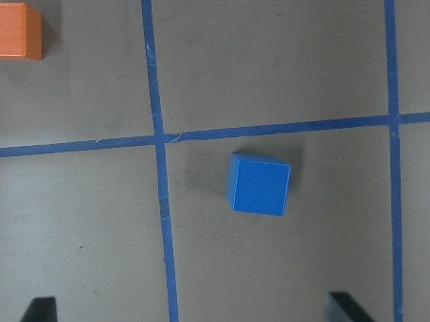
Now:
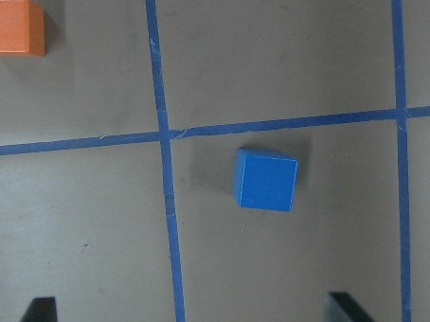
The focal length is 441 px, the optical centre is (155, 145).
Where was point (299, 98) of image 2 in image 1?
[293, 103]
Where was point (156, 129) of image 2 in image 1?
[151, 133]
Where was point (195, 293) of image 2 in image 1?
[189, 295]
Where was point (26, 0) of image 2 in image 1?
[23, 5]
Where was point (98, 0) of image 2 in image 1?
[95, 5]
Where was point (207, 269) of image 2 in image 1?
[201, 272]
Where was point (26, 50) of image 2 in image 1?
[23, 54]
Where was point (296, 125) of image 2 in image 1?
[290, 130]
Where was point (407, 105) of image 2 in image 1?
[400, 111]
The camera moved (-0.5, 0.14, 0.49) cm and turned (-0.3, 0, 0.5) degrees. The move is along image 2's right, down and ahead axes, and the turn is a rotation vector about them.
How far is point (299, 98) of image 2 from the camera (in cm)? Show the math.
Match in image 1: (293, 103)
Lens distortion: small
Without the rotation = (293, 103) rotated by (0.3, 0, -0.5) degrees = (293, 99)
Shift in x = 293 - 299 = -6 px, too small to triangulate
Depth ≈ 44.0 cm
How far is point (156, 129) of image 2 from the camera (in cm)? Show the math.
Match in image 1: (151, 133)
Lens distortion: small
Without the rotation = (151, 133) rotated by (0.3, 0, -0.5) degrees = (151, 131)
Shift in x = 151 - 156 = -5 px, too small to triangulate
Depth ≈ 45.0 cm
